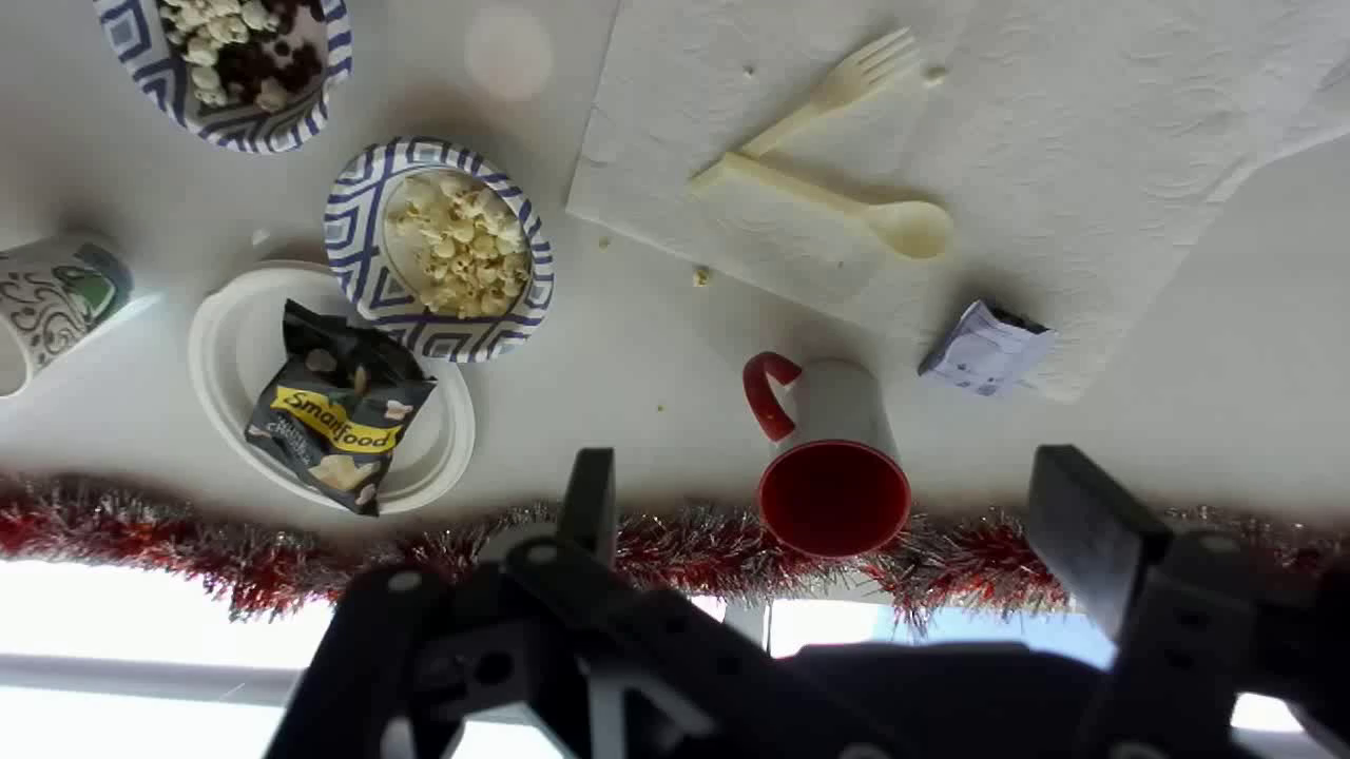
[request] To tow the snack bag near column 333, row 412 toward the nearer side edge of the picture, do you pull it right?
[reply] No
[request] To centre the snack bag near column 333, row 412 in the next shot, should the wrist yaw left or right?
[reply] Left
